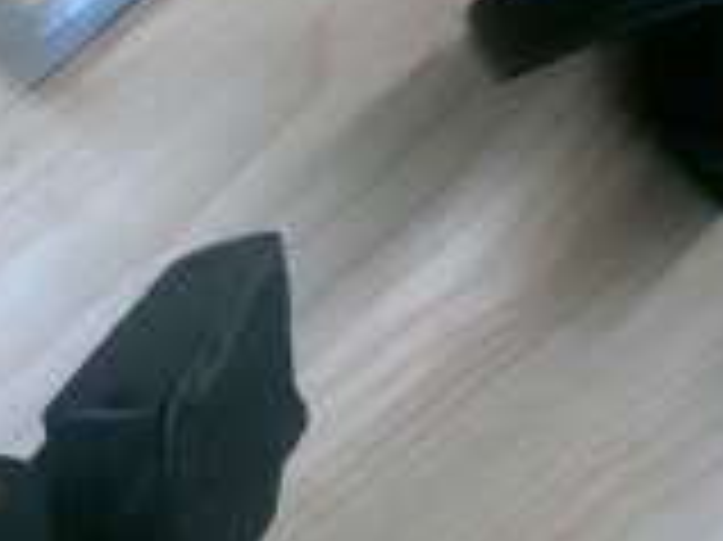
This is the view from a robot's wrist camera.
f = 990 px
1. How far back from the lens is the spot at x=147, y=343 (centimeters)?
9 cm.
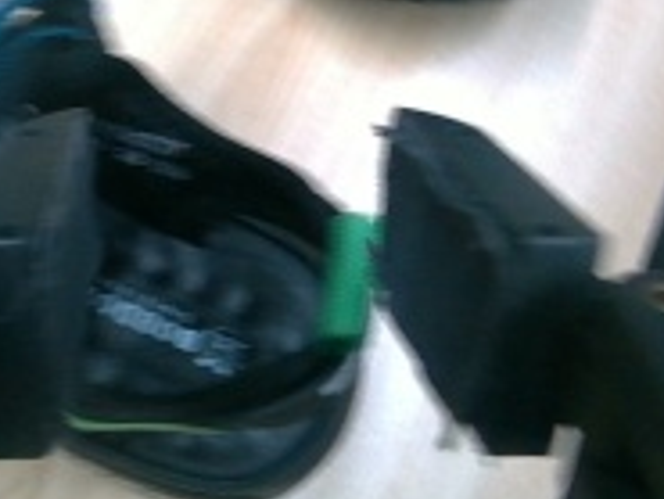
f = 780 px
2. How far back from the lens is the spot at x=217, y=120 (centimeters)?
21 cm.
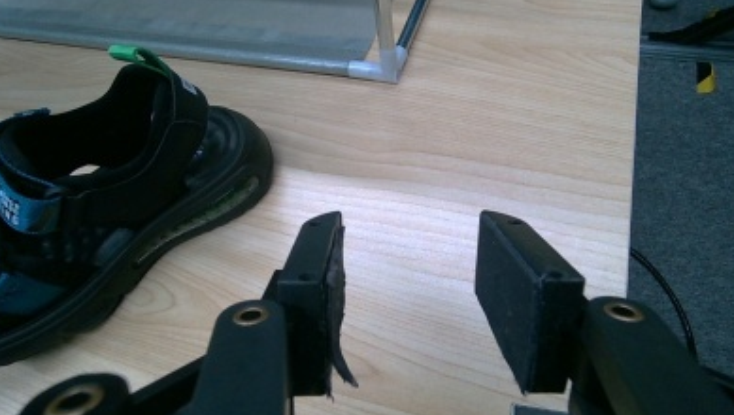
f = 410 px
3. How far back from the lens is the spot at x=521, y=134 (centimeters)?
25 cm.
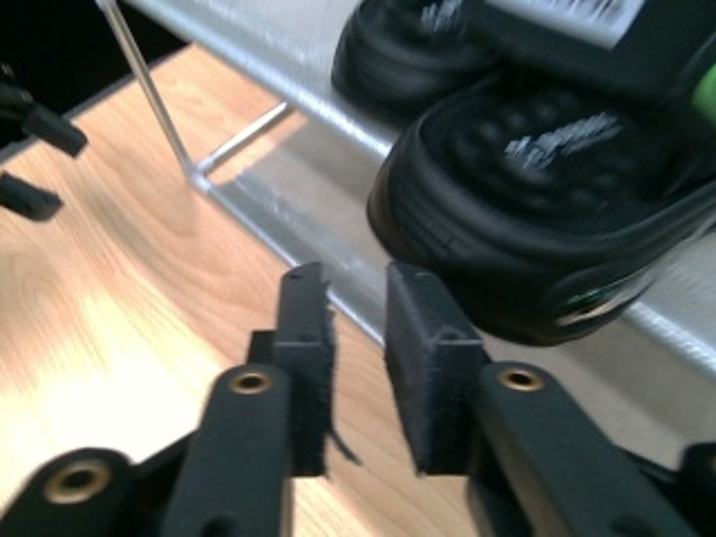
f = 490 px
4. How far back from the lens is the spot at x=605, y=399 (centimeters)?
31 cm.
